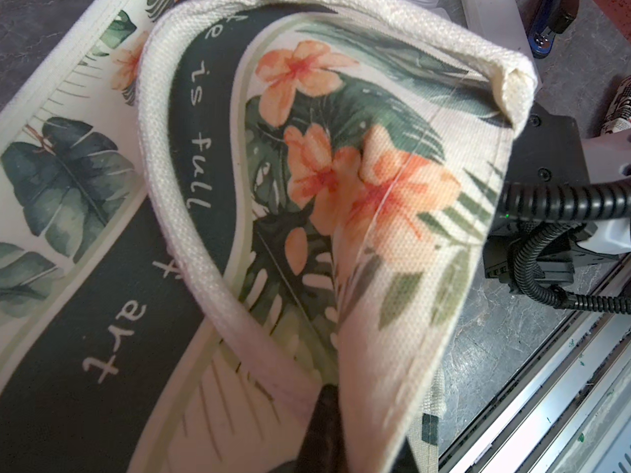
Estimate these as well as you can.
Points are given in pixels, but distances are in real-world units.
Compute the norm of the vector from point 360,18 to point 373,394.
11.7 cm
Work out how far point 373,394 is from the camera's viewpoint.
7.3 cm
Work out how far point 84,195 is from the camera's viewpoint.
18.9 cm
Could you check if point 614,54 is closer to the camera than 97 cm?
Yes
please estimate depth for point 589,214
14.3 cm
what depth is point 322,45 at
12.2 cm
